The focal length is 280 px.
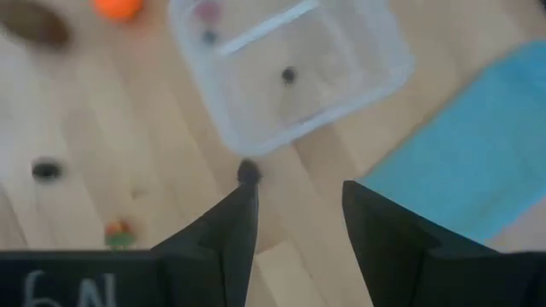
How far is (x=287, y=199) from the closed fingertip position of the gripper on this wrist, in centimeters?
17.5

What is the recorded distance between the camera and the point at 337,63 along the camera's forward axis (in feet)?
0.94

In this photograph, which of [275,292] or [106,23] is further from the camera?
[106,23]

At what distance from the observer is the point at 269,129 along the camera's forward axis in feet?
0.95

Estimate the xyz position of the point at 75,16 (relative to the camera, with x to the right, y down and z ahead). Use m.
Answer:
(-0.234, -0.162, 0.328)

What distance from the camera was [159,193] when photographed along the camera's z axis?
29.5cm

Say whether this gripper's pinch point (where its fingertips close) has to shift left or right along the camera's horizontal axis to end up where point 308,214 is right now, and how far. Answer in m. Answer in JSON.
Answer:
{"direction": "right", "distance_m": 0.026}

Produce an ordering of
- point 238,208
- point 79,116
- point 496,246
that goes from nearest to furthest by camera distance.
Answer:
point 238,208, point 496,246, point 79,116

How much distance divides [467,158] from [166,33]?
33.7cm

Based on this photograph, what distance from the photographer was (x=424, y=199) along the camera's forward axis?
266mm

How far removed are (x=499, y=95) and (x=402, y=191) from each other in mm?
130

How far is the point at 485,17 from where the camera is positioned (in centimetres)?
27.6

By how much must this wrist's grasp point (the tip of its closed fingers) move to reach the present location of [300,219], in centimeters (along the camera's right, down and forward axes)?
(1.9, 4.9, 17.0)

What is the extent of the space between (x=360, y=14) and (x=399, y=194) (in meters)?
0.19

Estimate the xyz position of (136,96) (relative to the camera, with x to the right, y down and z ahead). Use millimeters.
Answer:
(-150, -62, 307)

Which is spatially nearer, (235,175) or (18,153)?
(235,175)

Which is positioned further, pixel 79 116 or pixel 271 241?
pixel 79 116

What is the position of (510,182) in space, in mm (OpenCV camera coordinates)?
(223, 28, 257)

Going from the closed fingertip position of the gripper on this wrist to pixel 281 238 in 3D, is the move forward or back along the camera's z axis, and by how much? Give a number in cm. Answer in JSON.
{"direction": "forward", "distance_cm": 17.0}

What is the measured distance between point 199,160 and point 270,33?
0.16m

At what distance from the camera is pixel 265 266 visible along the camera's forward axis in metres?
0.28

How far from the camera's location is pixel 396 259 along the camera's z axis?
0.07 m

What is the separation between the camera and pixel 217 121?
0.29 metres

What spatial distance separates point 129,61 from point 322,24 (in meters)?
0.22

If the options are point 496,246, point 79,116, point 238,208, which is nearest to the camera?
point 238,208

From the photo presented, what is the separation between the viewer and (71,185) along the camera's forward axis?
306 millimetres

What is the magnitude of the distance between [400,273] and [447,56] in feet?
0.93
